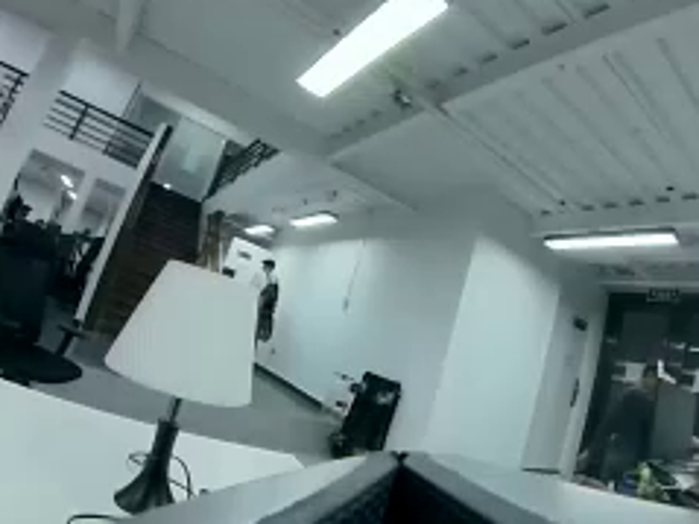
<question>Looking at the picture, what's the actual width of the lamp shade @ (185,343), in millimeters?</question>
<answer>It's about 176mm across.</answer>
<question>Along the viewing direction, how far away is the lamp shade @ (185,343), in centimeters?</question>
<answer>The lamp shade @ (185,343) sits about 54.6cm away.</answer>
